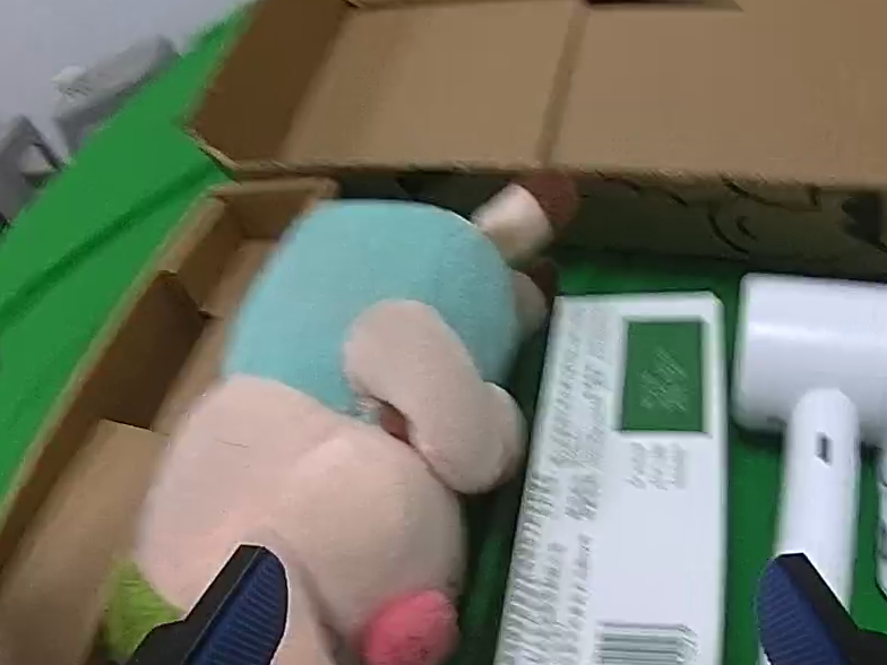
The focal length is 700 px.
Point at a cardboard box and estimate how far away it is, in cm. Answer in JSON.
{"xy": [781, 27], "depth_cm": 35.1}
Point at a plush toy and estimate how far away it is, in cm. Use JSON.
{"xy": [341, 437], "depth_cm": 17.9}
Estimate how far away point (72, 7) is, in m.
1.675
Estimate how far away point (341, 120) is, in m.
0.384
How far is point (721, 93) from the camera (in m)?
0.339
